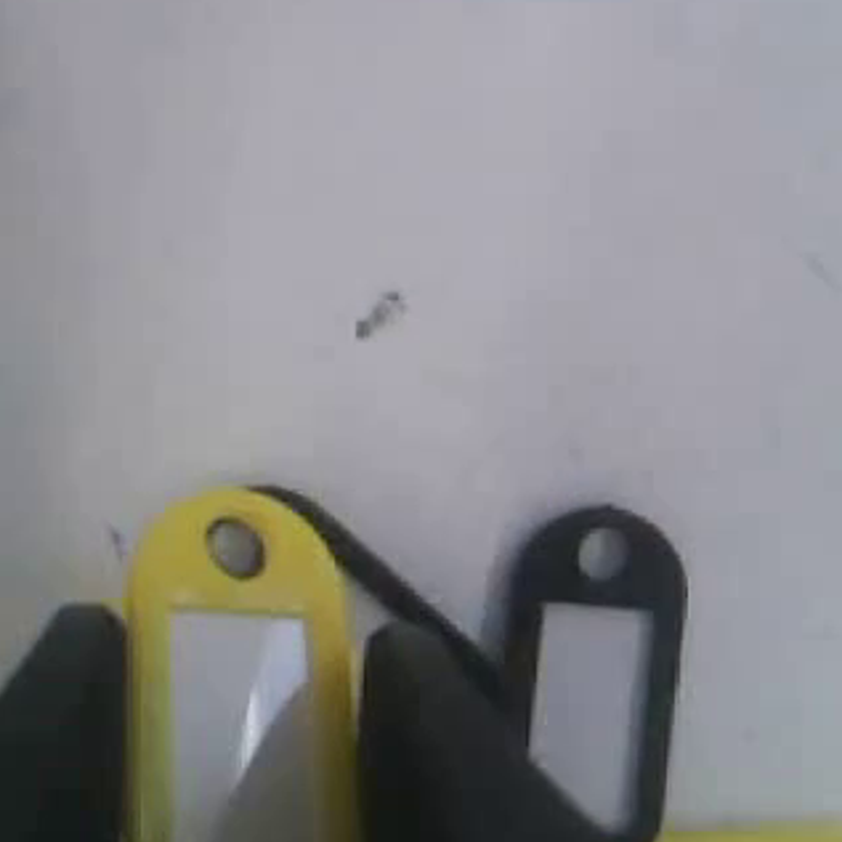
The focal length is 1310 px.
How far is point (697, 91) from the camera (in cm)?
16.3
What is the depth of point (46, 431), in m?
0.157
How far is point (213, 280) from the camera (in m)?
0.158
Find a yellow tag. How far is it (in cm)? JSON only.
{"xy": [240, 798], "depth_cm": 10.3}
